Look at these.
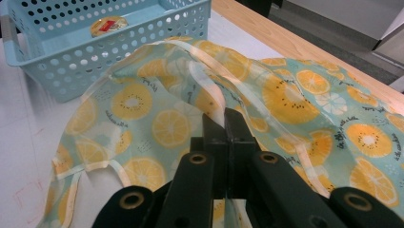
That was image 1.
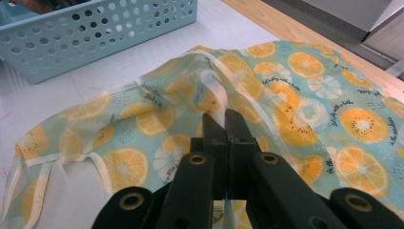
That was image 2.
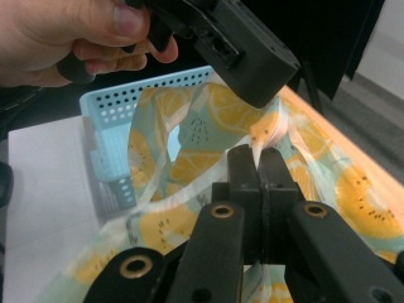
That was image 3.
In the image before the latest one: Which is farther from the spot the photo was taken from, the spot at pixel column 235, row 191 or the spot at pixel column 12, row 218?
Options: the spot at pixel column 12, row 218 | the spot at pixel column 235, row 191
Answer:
the spot at pixel column 12, row 218
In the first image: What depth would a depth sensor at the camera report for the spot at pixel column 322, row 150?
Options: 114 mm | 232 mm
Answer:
232 mm
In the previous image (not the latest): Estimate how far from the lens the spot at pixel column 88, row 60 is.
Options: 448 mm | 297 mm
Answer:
297 mm
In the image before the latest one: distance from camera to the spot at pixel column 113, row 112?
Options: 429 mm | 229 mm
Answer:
229 mm
